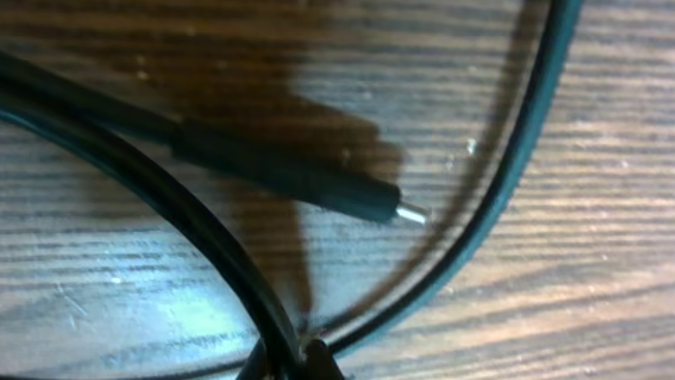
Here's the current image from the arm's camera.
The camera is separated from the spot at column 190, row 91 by 0.065 m.
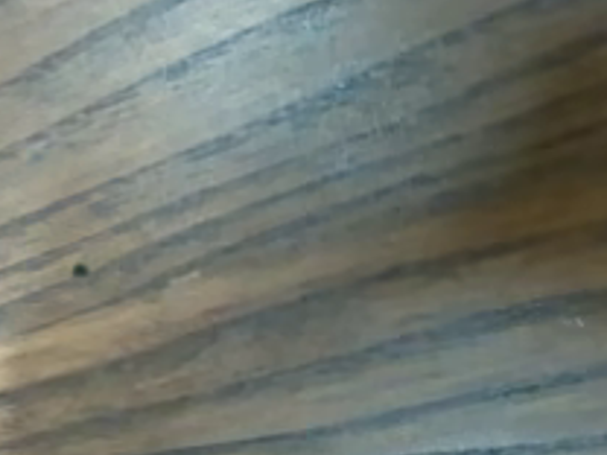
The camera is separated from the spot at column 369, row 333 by 0.118 m.
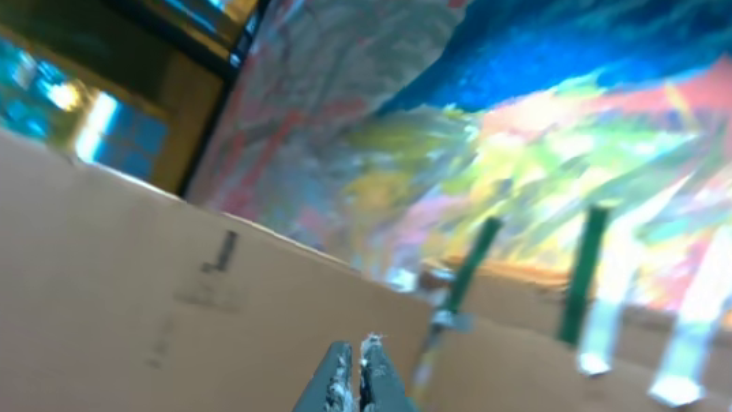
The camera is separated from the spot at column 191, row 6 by 2.495 m.
